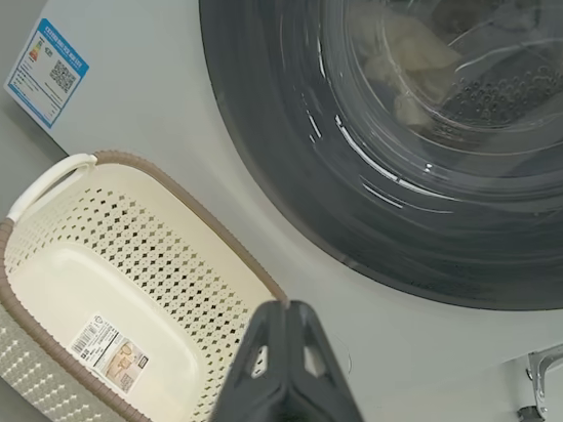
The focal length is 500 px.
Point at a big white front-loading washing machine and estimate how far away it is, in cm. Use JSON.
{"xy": [540, 111], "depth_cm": 41.0}
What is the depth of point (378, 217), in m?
0.454
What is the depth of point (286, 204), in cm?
47.0
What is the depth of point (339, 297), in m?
0.557
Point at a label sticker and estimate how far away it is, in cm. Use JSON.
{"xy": [48, 75], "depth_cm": 53.2}
